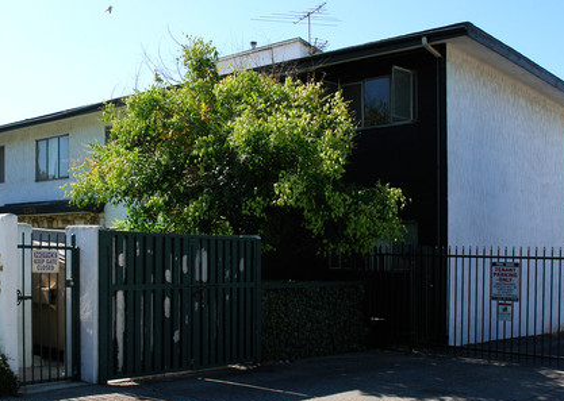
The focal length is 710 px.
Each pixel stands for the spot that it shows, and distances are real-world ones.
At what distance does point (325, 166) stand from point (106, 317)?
415 centimetres

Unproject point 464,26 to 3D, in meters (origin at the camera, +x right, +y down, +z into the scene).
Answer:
(3.37, -3.23, 13.39)

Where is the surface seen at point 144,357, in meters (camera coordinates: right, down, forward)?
(-1.86, 2.11, 9.43)

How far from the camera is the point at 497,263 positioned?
1250 centimetres

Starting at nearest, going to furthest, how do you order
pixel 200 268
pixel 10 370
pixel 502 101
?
pixel 10 370, pixel 200 268, pixel 502 101

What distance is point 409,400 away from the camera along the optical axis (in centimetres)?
873

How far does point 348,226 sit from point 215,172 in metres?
2.38

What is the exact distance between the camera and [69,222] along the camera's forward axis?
21.6m

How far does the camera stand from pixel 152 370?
31.1 ft

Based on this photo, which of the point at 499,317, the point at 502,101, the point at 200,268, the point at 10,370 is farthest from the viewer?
the point at 502,101

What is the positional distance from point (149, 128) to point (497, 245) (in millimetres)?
8607

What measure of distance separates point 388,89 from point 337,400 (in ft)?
26.5

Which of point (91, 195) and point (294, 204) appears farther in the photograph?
point (91, 195)

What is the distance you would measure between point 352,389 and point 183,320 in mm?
2501

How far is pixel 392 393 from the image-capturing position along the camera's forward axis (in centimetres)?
912

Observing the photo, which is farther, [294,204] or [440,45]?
[440,45]

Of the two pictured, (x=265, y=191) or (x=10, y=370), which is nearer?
(x=10, y=370)

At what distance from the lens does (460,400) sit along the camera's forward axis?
8.80 metres

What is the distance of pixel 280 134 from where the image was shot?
1083 centimetres

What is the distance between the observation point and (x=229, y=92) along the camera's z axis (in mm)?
11988

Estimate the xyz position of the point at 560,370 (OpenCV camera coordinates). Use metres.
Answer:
(4.33, 2.66, 11.36)

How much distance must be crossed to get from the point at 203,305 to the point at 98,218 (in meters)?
11.5

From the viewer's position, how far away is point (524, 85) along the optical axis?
58.4 ft
